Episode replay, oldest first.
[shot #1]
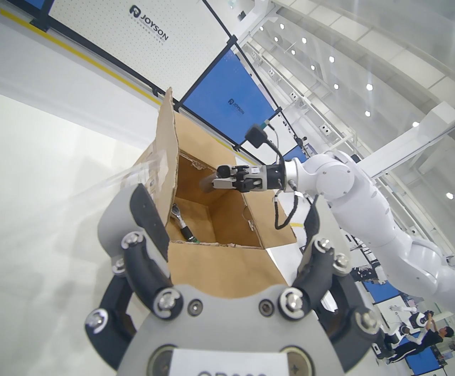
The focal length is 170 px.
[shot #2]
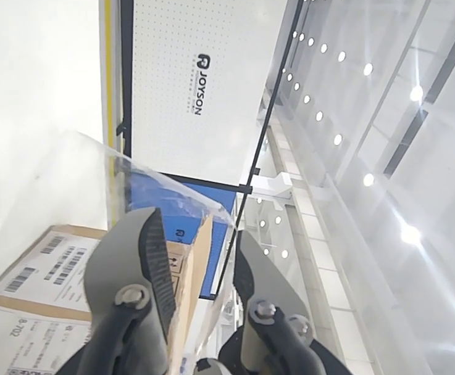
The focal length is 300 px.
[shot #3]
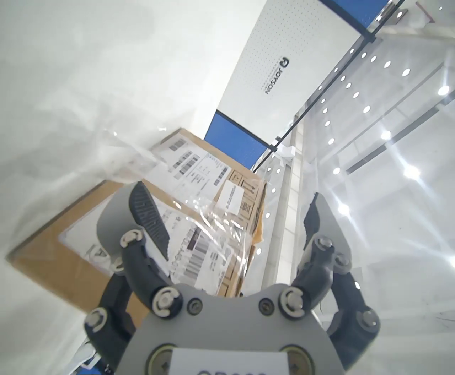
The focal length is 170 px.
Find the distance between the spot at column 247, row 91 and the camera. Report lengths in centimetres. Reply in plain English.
Roughly 205.0 cm from the viewpoint.
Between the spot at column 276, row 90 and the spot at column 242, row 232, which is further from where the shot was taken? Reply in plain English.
The spot at column 276, row 90 is farther.
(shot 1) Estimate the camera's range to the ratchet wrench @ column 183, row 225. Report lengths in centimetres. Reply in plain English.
Estimated at 47.3 cm.
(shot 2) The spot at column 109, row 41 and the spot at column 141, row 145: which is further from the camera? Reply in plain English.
The spot at column 141, row 145 is the more distant one.
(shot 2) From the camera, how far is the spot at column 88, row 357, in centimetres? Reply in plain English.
Around 6.4 cm.
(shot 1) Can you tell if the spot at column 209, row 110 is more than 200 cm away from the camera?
yes
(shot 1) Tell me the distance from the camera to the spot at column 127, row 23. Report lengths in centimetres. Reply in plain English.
The camera is 148.5 cm from the spot at column 127, row 23.
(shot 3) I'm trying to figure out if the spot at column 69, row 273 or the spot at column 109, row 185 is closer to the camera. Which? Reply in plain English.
The spot at column 69, row 273 is closest.
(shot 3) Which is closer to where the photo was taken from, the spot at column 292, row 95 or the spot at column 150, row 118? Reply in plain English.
It looks like the spot at column 150, row 118 is nearer.
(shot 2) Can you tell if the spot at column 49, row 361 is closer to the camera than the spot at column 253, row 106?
yes
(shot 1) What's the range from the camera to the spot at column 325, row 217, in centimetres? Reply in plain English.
The camera is 10.0 cm from the spot at column 325, row 217.
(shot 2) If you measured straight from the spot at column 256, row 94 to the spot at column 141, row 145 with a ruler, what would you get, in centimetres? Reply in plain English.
The distance is about 96.5 cm.
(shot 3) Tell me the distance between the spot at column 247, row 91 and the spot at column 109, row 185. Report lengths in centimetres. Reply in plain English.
They're about 224.7 cm apart.
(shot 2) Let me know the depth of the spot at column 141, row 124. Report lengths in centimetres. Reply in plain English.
234.9 cm, roughly.
